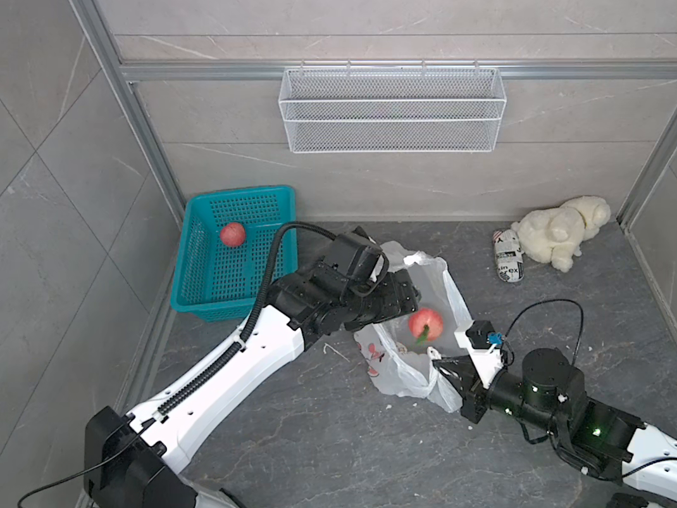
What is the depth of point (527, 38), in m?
0.900
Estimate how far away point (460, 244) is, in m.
1.187
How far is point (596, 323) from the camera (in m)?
1.031
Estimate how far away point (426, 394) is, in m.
0.741
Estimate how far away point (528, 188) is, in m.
1.188
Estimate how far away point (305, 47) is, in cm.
90.6
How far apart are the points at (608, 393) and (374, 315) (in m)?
0.572
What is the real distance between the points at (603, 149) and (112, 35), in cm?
108.6
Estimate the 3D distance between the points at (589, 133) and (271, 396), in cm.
91.3
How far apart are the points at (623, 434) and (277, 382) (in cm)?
64.1
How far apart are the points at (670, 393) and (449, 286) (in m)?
0.535
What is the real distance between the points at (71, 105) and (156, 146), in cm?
24.0
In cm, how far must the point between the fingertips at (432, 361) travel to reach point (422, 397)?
6.5
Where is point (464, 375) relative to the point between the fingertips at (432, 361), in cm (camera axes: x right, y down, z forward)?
3.8, 0.5, -6.7
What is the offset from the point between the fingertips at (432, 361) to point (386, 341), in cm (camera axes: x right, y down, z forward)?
-7.3, -2.2, 4.9
